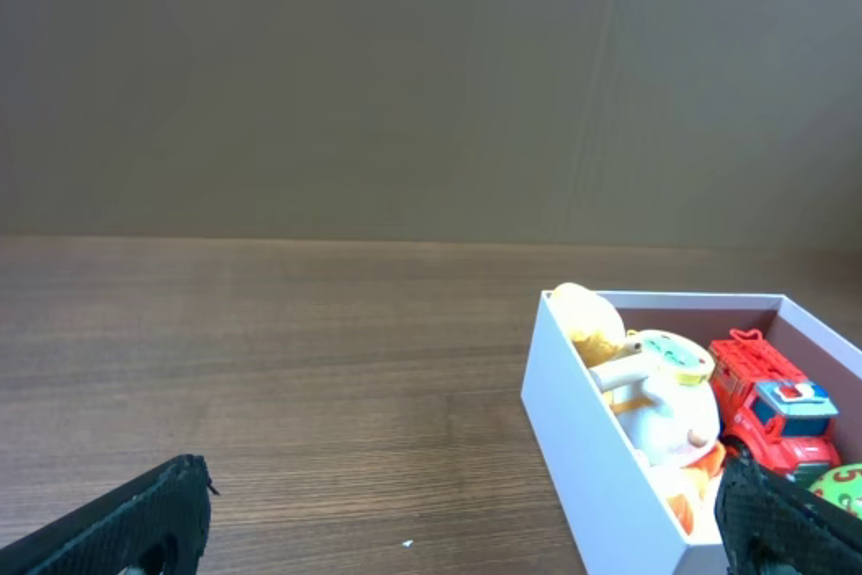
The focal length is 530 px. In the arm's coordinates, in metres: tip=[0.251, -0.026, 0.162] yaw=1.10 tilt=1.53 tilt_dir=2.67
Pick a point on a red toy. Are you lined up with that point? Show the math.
Red toy: pixel (779, 410)
Going straight down, the gripper lands: below the picture
Offset right in the picture ≈ 0.195 m
Offset up in the picture ≈ 0.171 m
Picture right, in the arm's axes = (cos(yaw), sin(yaw)) = (cos(1.10), sin(1.10)) = (0.454, 0.891)
Picture up, in the arm's axes = (-sin(yaw), cos(yaw)) = (-0.891, 0.454)
Move = offset right × picture right + offset up × picture up = 0.195 × (0.454, 0.891) + 0.171 × (-0.891, 0.454) = (-0.064, 0.251) m
Goal = tip + move = (0.251, -0.026) + (-0.064, 0.251) = (0.187, 0.225) m
Length of the move = √((-0.064)² + 0.251²) = 0.259 m
Lined up (within 0.02 m)? 0.259 ≥ 0.02, so no
